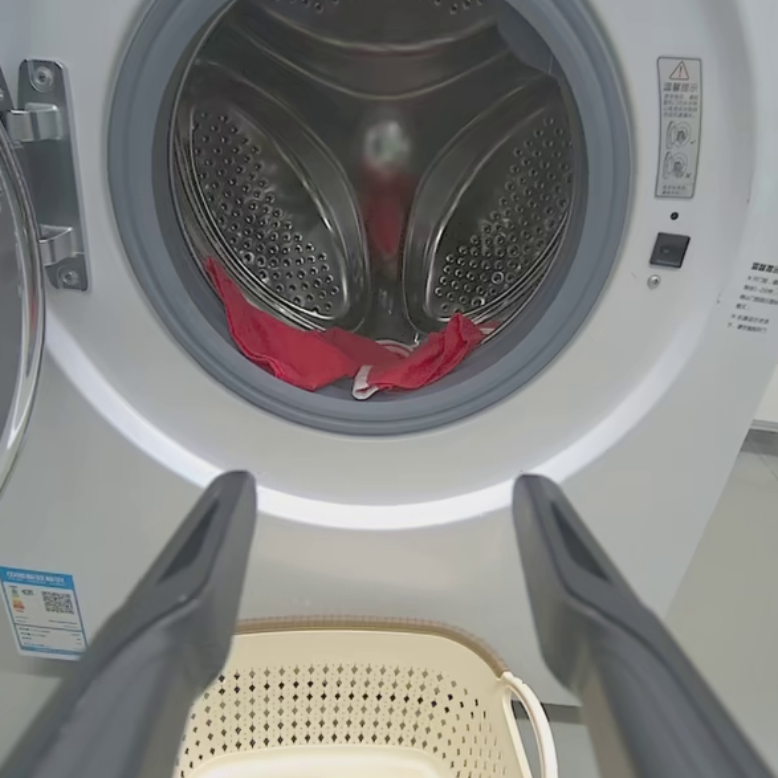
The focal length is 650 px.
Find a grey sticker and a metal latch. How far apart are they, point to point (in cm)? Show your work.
Grey sticker: at (680, 68), depth ~ 36.1 cm
Metal latch: at (39, 123), depth ~ 37.2 cm
Gap in the image plane ~ 37.3 cm
Depth gap = 37.2 - 36.1 = 1.1 cm
Distance = sqrt(gap in the image plane**2 + depth gap**2) = sqrt(37.3**2 + 1.1**2) = 37.3 cm
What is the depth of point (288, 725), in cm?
54.8
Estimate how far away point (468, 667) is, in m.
0.53
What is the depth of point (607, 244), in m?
0.41
